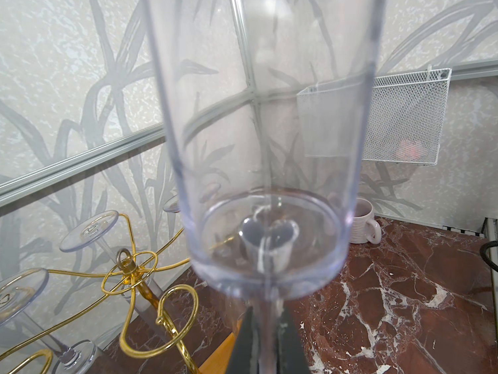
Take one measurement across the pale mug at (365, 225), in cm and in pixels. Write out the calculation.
Actual span ~ 11.2 cm
Edges: (365, 242), (367, 200)
Span in pixels = sqrt((367 - 365)**2 + (242 - 200)**2) = 42 px
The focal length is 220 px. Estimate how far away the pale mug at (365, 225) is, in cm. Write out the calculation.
Distance = focal length * actual span / span in pixels = 220 * 11.2 / 42 = 58.7 cm
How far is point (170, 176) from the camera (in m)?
0.665
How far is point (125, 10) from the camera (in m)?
0.523
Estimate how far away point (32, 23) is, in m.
0.412
